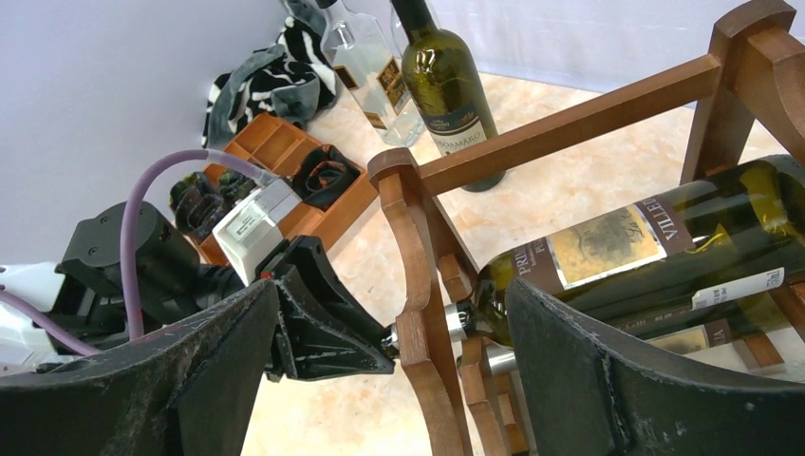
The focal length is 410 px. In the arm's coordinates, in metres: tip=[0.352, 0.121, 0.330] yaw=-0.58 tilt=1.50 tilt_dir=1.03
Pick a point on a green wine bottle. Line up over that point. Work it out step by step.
Green wine bottle: at (645, 242)
Going straight down, the gripper lands at: (456, 360)
Gap right in the image ≈ 0.112 m
Gap up in the image ≈ 0.063 m
Image right, in the arm's axes = (cos(yaw), sin(yaw)) = (cos(-0.58), sin(-0.58)) = (0.836, -0.548)
Image up, in the arm's axes = (-sin(yaw), cos(yaw)) = (0.548, 0.836)
Move = gap right · image right + gap up · image up = 0.112 · (0.836, -0.548) + 0.063 · (0.548, 0.836) = (0.128, -0.009) m
Target = tip + move = (0.352, 0.121) + (0.128, -0.009) = (0.480, 0.112) m
Length of the move = √(0.128² + (-0.009)²) = 0.128 m
Lined up before the move (within 0.02 m)? 0.128 ≥ 0.02, so no
